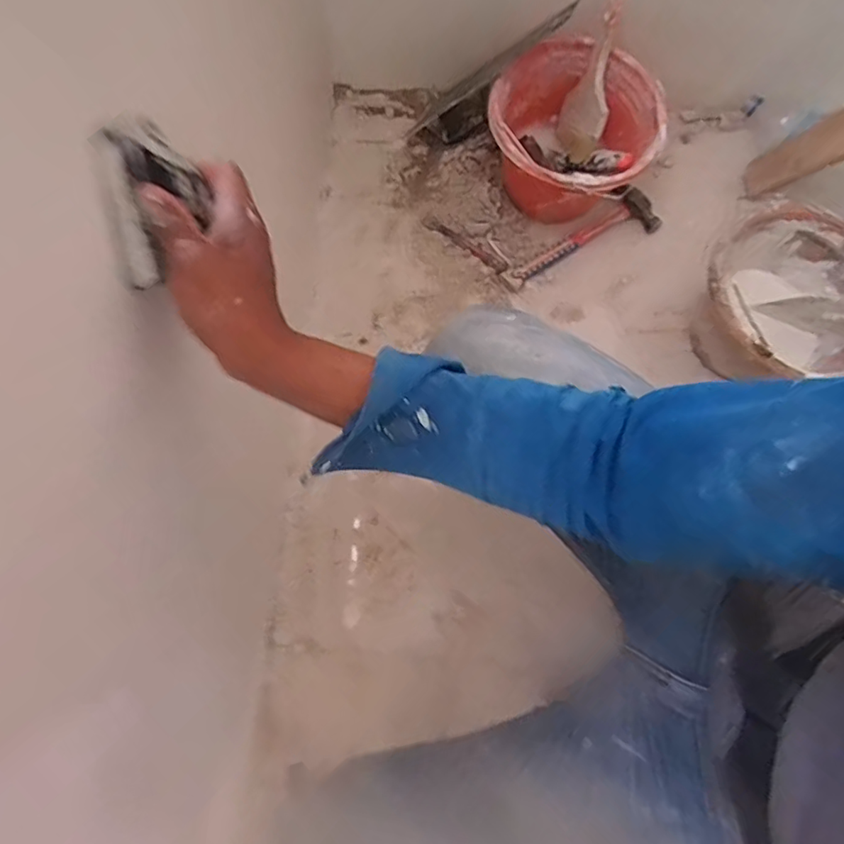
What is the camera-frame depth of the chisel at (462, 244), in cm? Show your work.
Opposite edges: (426, 218), (506, 270)
Real span across the line of sight ~ 15.3 cm
Span in the image = sqrt((506 - 426)**2 + (270 - 218)**2) = 95 px
Focal length ~ 550 px
Depth = focal length * real span / span in the image = 550 * 15.3 / 95 = 88.6 cm
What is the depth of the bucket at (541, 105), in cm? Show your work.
Opposite edges: (567, 35), (567, 222)
Real span across the line of sight ~ 28.6 cm
Span in the image = 222 - 35 = 187 px
Depth = focal length * real span / span in the image = 550 * 28.6 / 187 = 84.1 cm
